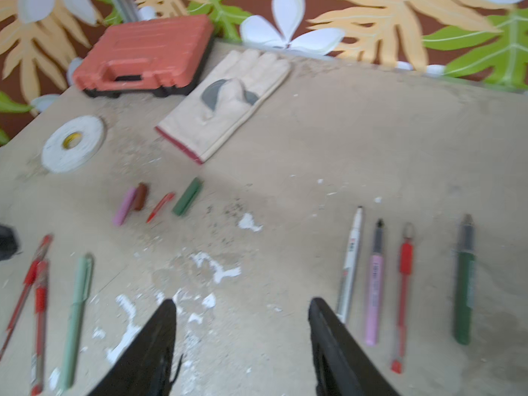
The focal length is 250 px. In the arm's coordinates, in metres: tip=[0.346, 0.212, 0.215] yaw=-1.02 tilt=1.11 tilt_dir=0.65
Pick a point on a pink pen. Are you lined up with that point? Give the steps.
Pink pen: pixel (376, 257)
Going straight down, the gripper lands at: (280, 351)
Error right in the picture: about 0.110 m
Error up in the picture: about 0.076 m
Picture right, in the arm's axes = (cos(yaw), sin(yaw)) = (cos(-1.02), sin(-1.02)) = (0.523, -0.852)
Picture up, in the arm's axes = (-sin(yaw), cos(yaw)) = (0.852, 0.523)
Move = error right * picture right + error up * picture up = 0.110 * (0.523, -0.852) + 0.076 * (0.852, 0.523) = (0.122, -0.054) m
New position = tip + move = (0.346, 0.212) + (0.122, -0.054) = (0.468, 0.158) m
Length of the move = sqrt(0.122^2 + (-0.054)^2) = 0.133 m
Lined up (within 0.02 m)? 0.133 >= 0.02, so no
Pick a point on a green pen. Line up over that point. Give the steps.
Green pen: pixel (466, 256)
Going straight down, the gripper lands at: (280, 351)
Error right in the picture: about 0.195 m
Error up in the picture: about 0.073 m
Picture right, in the arm's axes = (cos(yaw), sin(yaw)) = (cos(-1.02), sin(-1.02)) = (0.523, -0.852)
Picture up, in the arm's axes = (-sin(yaw), cos(yaw)) = (0.852, 0.523)
Move = error right * picture right + error up * picture up = 0.195 * (0.523, -0.852) + 0.073 * (0.852, 0.523) = (0.164, -0.128) m
New position = tip + move = (0.346, 0.212) + (0.164, -0.128) = (0.510, 0.084) m
Length of the move = sqrt(0.164^2 + (-0.128)^2) = 0.208 m
Lined up before moving (within 0.02 m)? 0.208 >= 0.02, so no
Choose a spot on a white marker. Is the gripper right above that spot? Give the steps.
White marker: pixel (354, 239)
Going straight down, the gripper lands at: (280, 351)
Error right in the picture: about 0.092 m
Error up in the picture: about 0.097 m
Picture right, in the arm's axes = (cos(yaw), sin(yaw)) = (cos(-1.02), sin(-1.02)) = (0.523, -0.852)
Picture up, in the arm's axes = (-sin(yaw), cos(yaw)) = (0.852, 0.523)
Move = error right * picture right + error up * picture up = 0.092 * (0.523, -0.852) + 0.097 * (0.852, 0.523) = (0.131, -0.028) m
New position = tip + move = (0.346, 0.212) + (0.131, -0.028) = (0.477, 0.184) m
Length of the move = sqrt(0.131^2 + (-0.028)^2) = 0.134 m
Lined up (within 0.02 m)? 0.134 >= 0.02, so no
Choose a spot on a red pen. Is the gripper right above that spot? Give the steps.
Red pen: pixel (44, 245)
Going straight down, the gripper lands at: (280, 351)
Error right in the picture: about -0.338 m
Error up in the picture: about 0.123 m
Picture right, in the arm's axes = (cos(yaw), sin(yaw)) = (cos(-1.02), sin(-1.02)) = (0.523, -0.852)
Picture up, in the arm's axes = (-sin(yaw), cos(yaw)) = (0.852, 0.523)
Move = error right * picture right + error up * picture up = -0.338 * (0.523, -0.852) + 0.123 * (0.852, 0.523) = (-0.072, 0.352) m
New position = tip + move = (0.346, 0.212) + (-0.072, 0.352) = (0.274, 0.564) m
Length of the move = sqrt((-0.072)^2 + 0.352^2) = 0.359 m
Lined up (within 0.02 m)? 0.359 >= 0.02, so no
